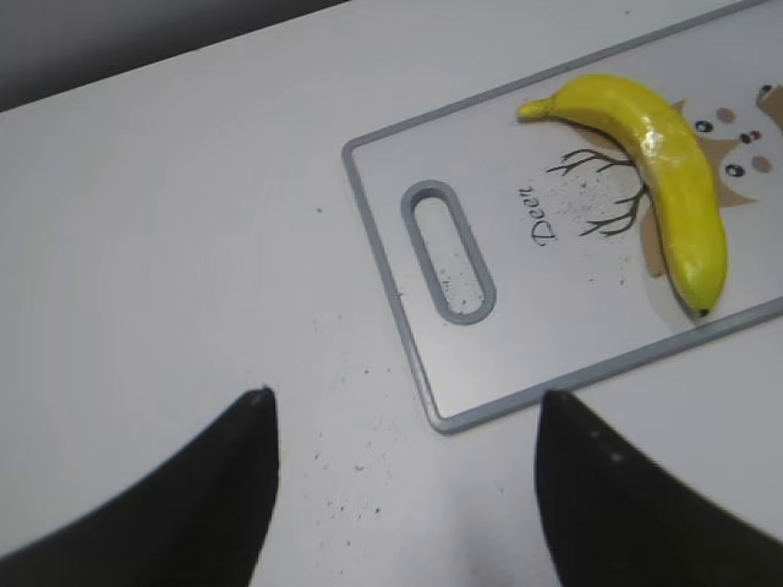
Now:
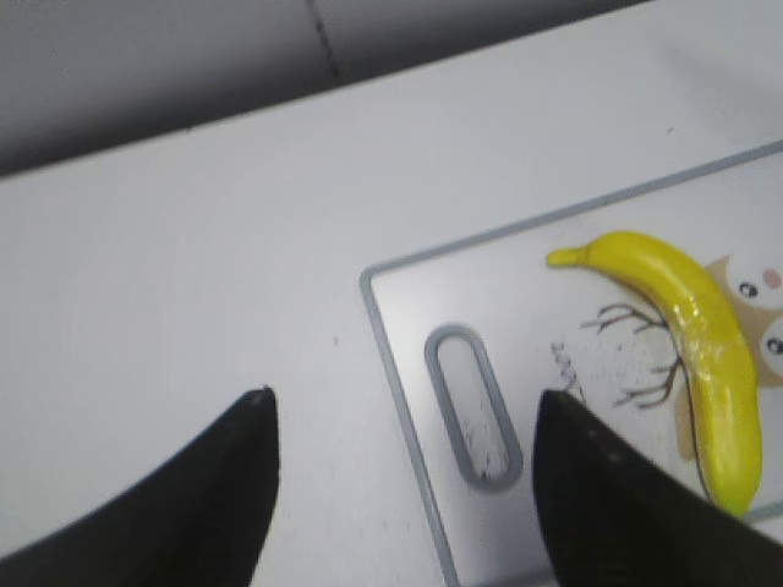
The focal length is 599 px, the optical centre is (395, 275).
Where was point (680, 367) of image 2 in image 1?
[645, 194]
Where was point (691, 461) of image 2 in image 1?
[662, 276]
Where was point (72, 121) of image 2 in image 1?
[89, 59]
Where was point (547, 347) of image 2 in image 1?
[516, 192]
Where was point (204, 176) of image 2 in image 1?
[201, 89]
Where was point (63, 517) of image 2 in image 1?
[58, 382]
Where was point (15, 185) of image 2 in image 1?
[36, 112]
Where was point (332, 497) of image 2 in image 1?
[314, 343]
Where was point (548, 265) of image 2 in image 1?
[517, 121]
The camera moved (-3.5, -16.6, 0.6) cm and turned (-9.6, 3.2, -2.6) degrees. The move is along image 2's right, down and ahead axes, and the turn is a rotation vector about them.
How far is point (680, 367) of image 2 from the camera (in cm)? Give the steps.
Same point in image 1: (645, 194)
Lens distortion: small
Without the rotation = (645, 194) rotated by (9.6, -3.2, 2.6) degrees = (620, 102)
Disparity in y = 102 - 367 = -265 px
Pixels from centre = 102 - 275 = -173 px
Depth = (focal length × move down - pixels from centre × move ahead) / disparity = (599 × (-16.6) - (-173) × 0.6) / (-265) = (-9943.4 - (-103.8)) / (-265) = -9839.6 / (-265) = 37.1 cm
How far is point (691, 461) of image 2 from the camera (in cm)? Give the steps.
Same point in image 1: (662, 276)
Lens distortion: small
Without the rotation = (662, 276) rotated by (9.6, -3.2, 2.6) degrees = (628, 187)
Disparity in y = 187 - 461 = -274 px
Pixels from centre = 187 - 275 = -88 px
Depth = (focal length × move down - pixels from centre × move ahead) / disparity = (599 × (-16.6) - (-88) × 0.6) / (-274) = (-9943.4 - (-52.8)) / (-274) = -9890.6 / (-274) = 36.1 cm
